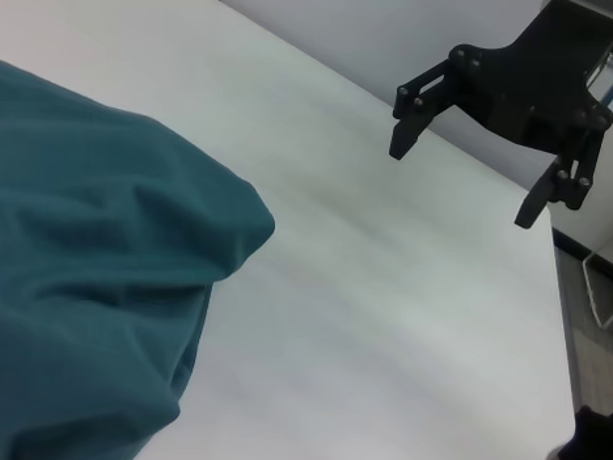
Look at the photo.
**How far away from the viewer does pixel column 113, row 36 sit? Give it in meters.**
Roughly 0.605 meters from the viewpoint.

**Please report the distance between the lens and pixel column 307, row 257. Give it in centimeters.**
48.7 centimeters or so.

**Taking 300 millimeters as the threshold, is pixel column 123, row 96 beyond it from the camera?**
yes

